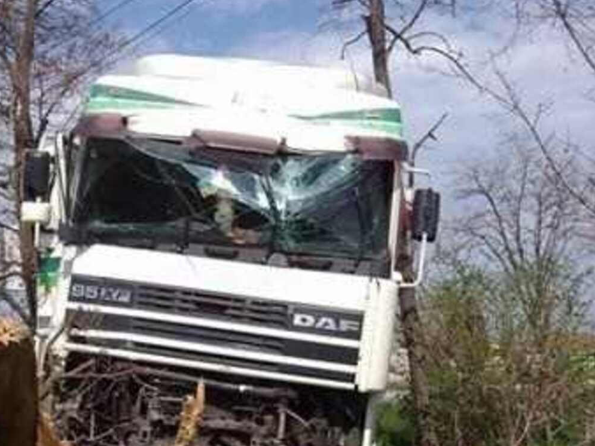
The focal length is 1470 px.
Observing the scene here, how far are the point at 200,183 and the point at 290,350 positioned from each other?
1.51 m

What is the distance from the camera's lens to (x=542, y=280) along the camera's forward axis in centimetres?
1751

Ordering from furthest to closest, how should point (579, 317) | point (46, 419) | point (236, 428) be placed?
point (579, 317), point (236, 428), point (46, 419)

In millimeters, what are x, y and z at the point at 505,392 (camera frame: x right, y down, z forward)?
(2287, 1866, 16282)

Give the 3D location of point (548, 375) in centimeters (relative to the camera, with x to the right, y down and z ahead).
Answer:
(266, 161, 1569)

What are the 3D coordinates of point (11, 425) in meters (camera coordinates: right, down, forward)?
(-1.25, 0.89, 6.38)

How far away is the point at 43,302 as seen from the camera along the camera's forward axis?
11817mm

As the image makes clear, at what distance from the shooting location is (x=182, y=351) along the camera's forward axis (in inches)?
436

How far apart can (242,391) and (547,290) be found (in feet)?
23.3

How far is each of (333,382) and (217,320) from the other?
1.00 m

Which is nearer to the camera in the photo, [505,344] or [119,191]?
[119,191]

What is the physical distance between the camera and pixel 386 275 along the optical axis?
455 inches

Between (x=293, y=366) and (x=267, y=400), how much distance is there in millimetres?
351

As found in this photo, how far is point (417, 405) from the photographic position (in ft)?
58.4

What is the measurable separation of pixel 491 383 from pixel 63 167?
697 centimetres

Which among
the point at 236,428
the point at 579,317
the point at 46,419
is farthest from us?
the point at 579,317

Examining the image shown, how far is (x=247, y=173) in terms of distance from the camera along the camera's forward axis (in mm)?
11538

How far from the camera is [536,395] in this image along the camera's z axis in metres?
15.3

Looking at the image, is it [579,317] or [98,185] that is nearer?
[98,185]

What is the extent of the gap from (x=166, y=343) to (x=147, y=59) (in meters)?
3.11

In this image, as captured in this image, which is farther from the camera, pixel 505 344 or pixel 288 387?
pixel 505 344

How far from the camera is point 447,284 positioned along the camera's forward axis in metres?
18.7

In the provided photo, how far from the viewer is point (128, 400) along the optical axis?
1088 cm
